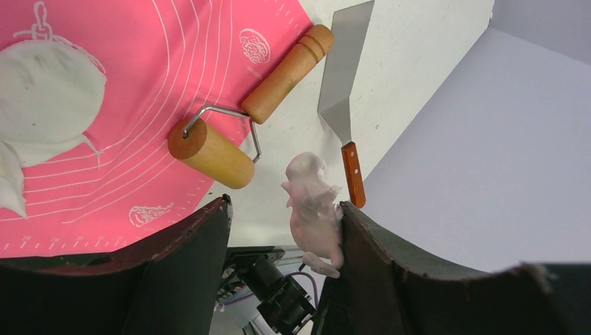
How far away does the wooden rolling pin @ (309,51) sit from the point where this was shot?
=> About 29.5cm
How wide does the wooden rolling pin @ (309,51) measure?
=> About 2.6cm
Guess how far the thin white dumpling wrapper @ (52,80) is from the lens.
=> About 17.6cm
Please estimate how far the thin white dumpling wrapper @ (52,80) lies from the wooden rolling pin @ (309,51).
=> About 20.7cm
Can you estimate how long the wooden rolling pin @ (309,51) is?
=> About 11.6cm
